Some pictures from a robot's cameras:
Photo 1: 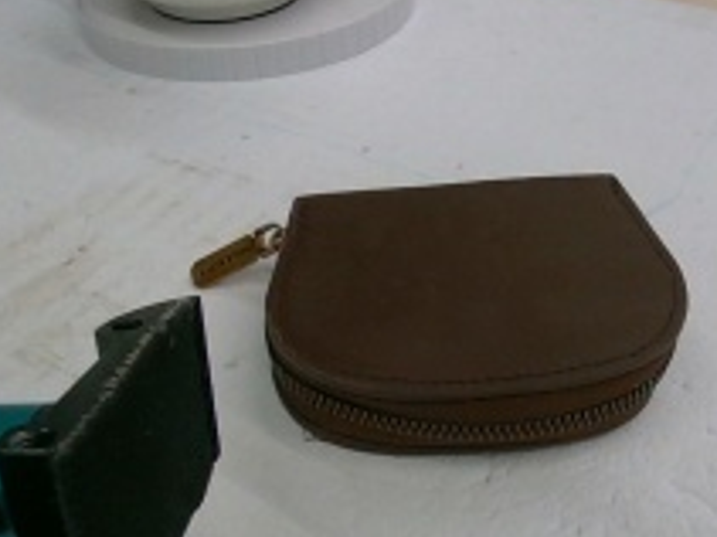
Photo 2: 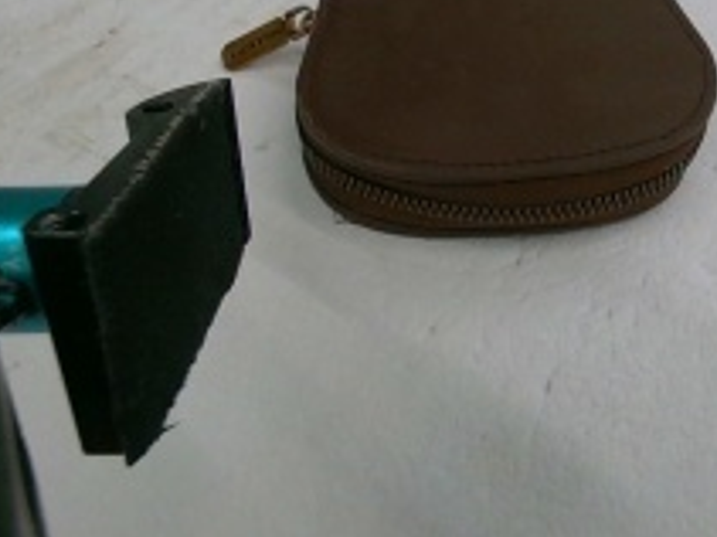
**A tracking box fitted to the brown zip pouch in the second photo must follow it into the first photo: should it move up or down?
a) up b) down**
b) down

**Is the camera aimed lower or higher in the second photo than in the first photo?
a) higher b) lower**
b) lower

